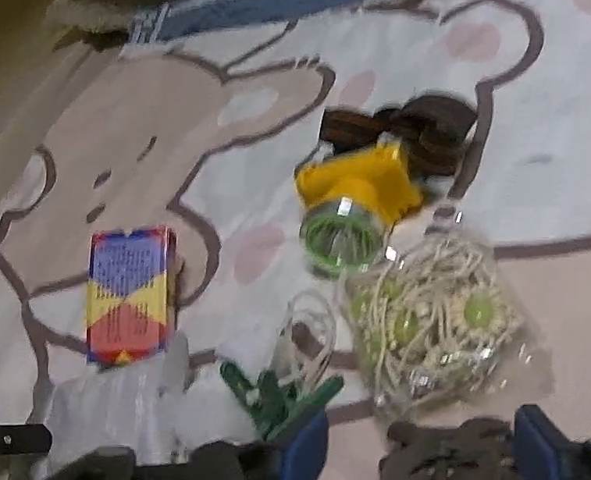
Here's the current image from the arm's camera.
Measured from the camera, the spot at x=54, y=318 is 0.437 m away.
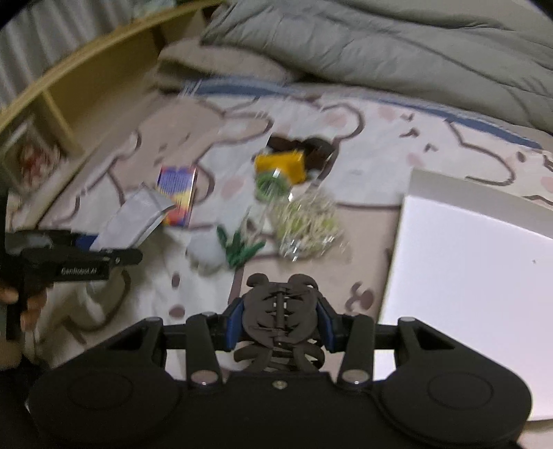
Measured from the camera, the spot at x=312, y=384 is 0.055 m away.
